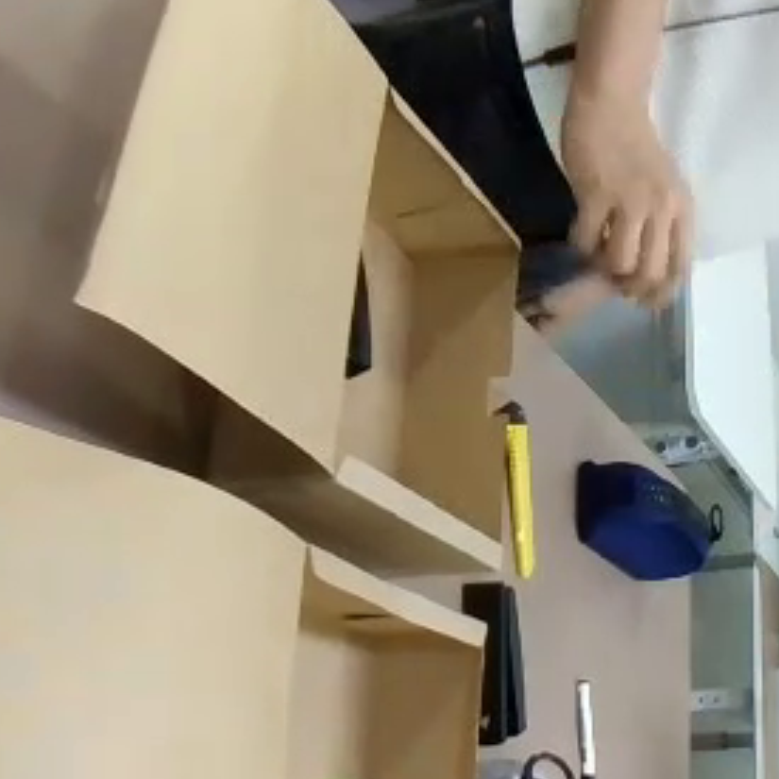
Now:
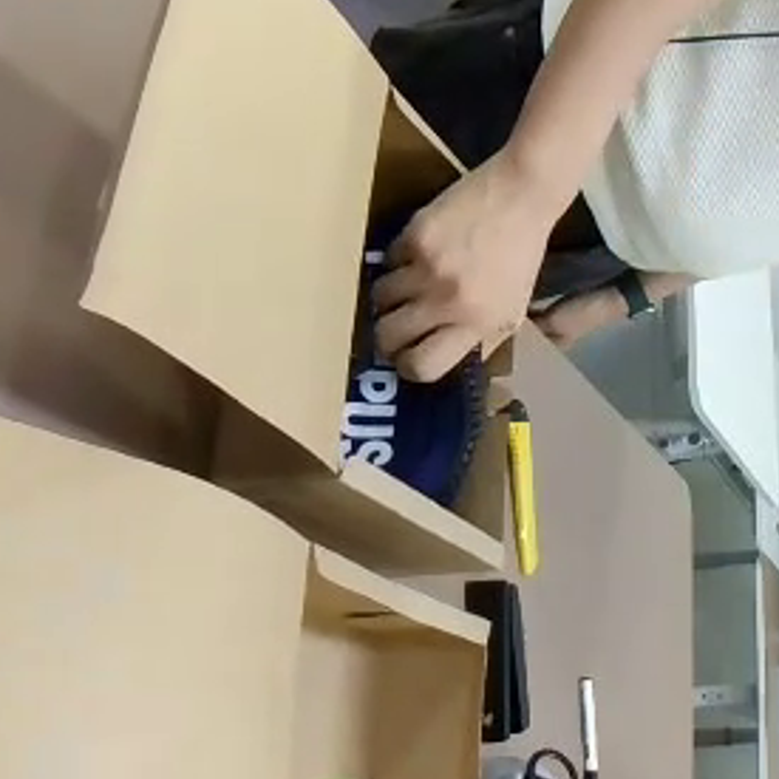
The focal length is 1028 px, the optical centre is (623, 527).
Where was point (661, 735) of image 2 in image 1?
[657, 739]
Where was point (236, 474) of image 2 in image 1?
[232, 474]
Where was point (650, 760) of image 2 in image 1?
[646, 765]
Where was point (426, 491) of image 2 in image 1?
[422, 492]
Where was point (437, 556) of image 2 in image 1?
[434, 557]
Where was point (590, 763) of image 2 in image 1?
[587, 767]
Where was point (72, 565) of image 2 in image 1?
[68, 564]
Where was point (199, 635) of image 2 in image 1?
[196, 636]
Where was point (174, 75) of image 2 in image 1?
[172, 72]
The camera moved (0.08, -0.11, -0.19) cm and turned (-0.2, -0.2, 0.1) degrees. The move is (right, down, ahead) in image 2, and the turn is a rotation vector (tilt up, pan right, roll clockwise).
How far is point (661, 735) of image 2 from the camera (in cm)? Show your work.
Same point in image 1: (657, 739)
Lens distortion: small
With the camera's turn undone = (657, 739) rotated by (0.2, 0.2, -0.1) degrees = (661, 735)
Shift in x = 661 - 661 = 0 px, too small to triangulate
Estimated depth: about 115.7 cm
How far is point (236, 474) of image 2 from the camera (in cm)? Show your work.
Same point in image 1: (232, 474)
Lens distortion: too large to triangulate
Estimated depth: about 50.0 cm
